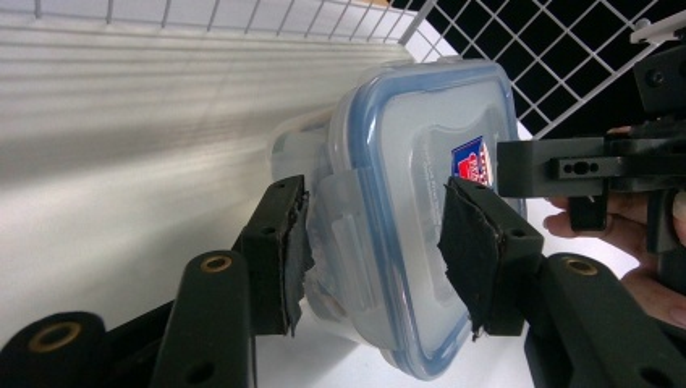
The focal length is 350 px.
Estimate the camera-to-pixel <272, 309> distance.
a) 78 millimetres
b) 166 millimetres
a

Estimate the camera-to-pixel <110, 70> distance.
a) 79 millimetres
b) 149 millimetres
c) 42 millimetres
b

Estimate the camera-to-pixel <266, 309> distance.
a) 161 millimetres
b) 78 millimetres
b

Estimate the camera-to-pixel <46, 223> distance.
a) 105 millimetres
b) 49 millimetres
a

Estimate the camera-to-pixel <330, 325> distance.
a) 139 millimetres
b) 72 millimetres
a

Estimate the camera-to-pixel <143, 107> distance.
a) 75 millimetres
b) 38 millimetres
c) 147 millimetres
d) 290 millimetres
c

